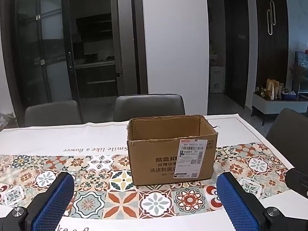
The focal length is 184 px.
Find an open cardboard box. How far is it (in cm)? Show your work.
Pixel: (171, 151)
Edges: (127, 152), (216, 144)
Size in the image = √((216 − 127)² + (152 − 144)²) = 89 px
Real size ≈ 23.1 cm
Depth = focal length × real size / size in the image = 184 × 23.1 / 89 = 47.8 cm
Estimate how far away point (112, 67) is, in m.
3.449
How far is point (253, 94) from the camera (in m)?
2.446
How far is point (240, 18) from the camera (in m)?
2.478
